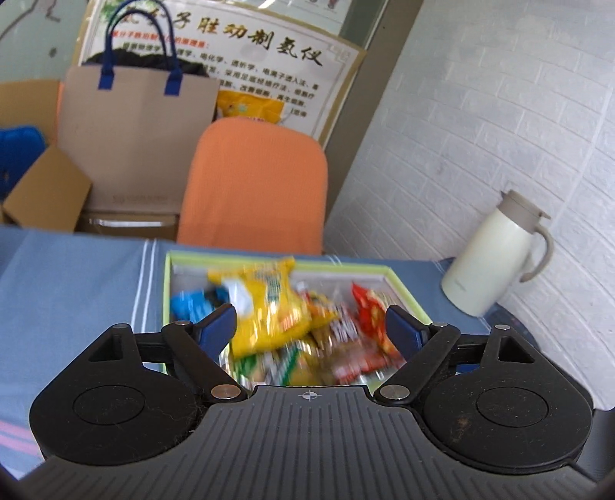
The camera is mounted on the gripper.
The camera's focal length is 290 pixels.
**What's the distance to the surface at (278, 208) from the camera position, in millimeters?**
708 millimeters

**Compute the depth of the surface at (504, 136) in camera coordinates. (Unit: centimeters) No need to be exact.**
56 centimeters

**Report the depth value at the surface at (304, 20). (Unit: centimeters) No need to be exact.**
73 centimeters

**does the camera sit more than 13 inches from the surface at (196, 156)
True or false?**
true

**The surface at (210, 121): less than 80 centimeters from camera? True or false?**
true

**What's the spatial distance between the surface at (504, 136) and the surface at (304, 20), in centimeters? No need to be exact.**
70 centimeters

